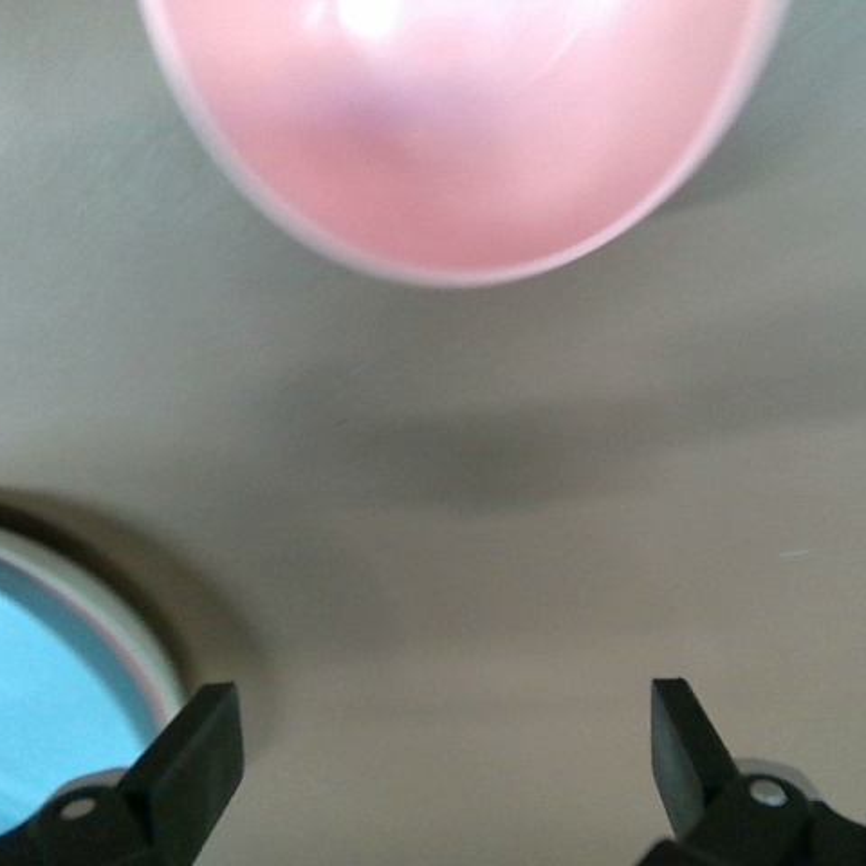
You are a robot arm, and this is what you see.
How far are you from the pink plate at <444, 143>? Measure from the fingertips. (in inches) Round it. 6 in.
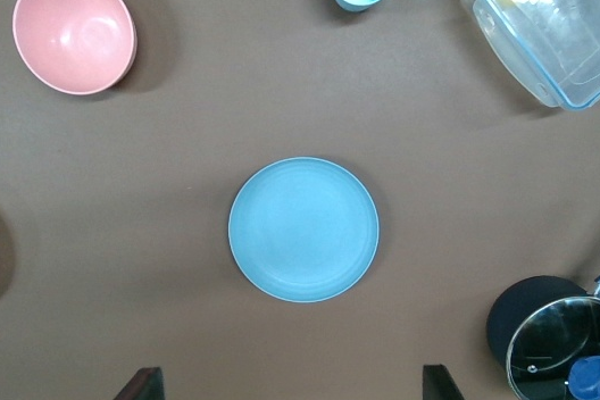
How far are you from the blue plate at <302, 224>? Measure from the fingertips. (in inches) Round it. 18 in.
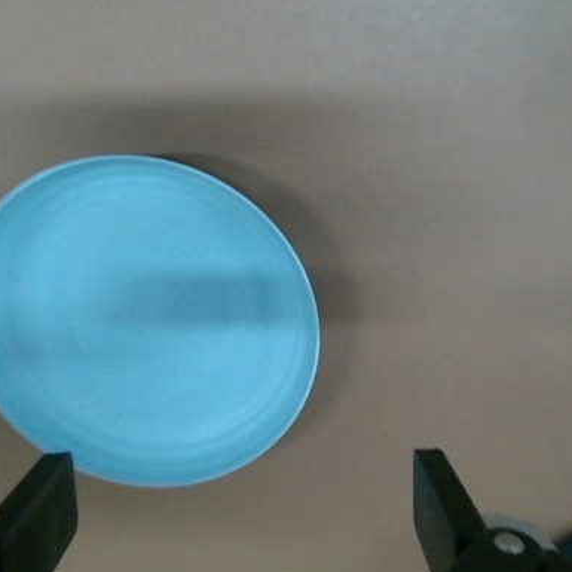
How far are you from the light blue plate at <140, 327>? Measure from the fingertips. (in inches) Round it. 7 in.
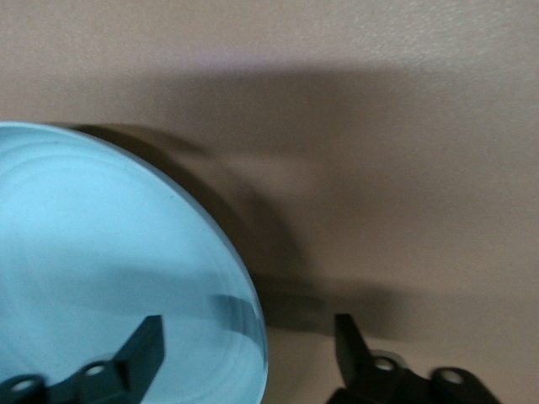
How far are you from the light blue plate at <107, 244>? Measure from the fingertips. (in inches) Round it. 3 in.
